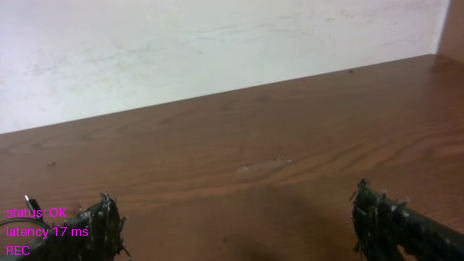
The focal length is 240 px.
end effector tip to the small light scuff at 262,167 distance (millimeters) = 266
